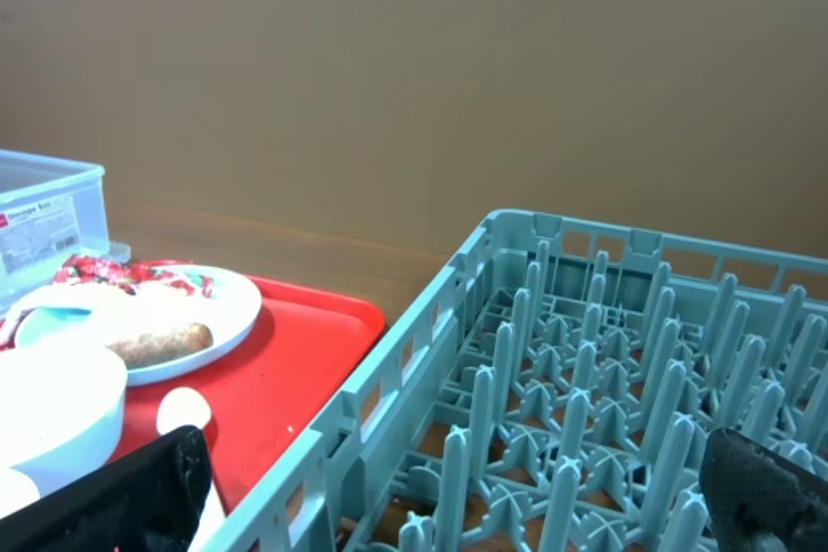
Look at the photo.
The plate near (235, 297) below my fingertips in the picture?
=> no
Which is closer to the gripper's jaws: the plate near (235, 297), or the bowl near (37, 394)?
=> the bowl
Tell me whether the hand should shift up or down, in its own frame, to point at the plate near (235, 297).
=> down
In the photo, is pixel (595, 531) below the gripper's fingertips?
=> yes
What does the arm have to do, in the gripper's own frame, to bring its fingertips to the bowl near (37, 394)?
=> left 10.6 inches, down 5.6 inches, forward 7.5 inches
